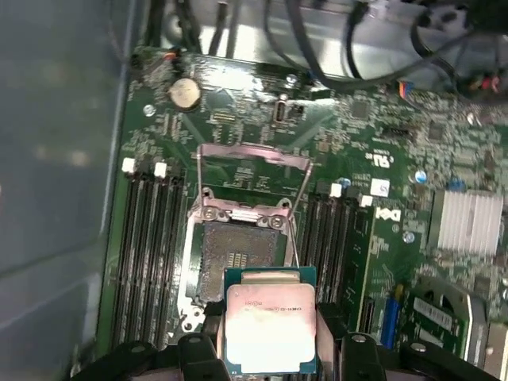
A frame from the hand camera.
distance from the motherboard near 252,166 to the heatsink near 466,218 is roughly 16 cm
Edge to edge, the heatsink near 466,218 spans 5 cm.
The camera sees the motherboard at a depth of 22 cm.
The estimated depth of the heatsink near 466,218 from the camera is 22 cm.
